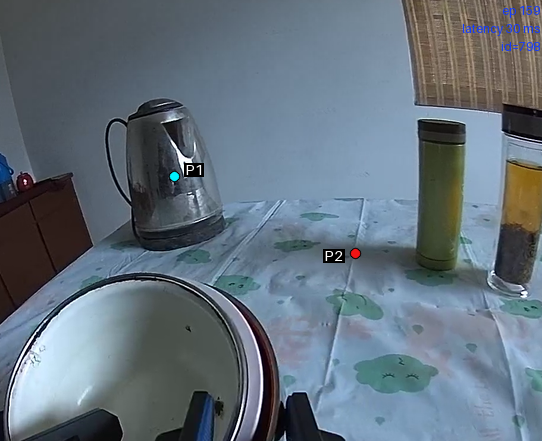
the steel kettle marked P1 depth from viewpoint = 58.2 centimeters
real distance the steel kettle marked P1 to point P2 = 30.8 centimeters
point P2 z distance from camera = 49.5 centimeters
